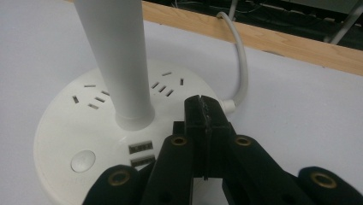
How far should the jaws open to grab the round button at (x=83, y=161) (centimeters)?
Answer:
1.2 centimeters
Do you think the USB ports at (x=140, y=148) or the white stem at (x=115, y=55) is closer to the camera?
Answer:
the white stem
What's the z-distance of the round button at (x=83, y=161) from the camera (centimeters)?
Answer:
9.8 centimeters
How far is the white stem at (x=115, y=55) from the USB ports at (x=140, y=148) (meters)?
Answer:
0.054 meters
